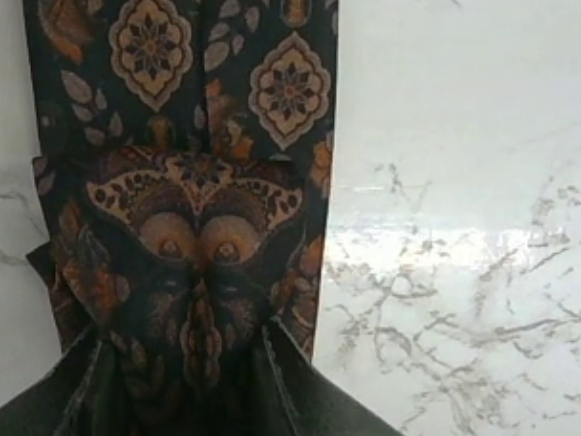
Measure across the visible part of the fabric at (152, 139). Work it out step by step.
Actual span ~ 5.5 cm
Opposite edges: (41, 139), (331, 139)
Apparent span = 331 - 41 = 290 px
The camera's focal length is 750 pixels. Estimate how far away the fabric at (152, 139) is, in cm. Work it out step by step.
Depth = focal length * actual span / apparent span = 750 * 5.5 / 290 = 14.2 cm
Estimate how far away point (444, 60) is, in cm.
15.2
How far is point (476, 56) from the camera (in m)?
0.152
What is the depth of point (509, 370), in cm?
16.9
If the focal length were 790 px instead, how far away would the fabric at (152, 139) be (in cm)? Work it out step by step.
Depth = focal length * actual span / apparent span = 790 * 5.5 / 290 = 15.0 cm
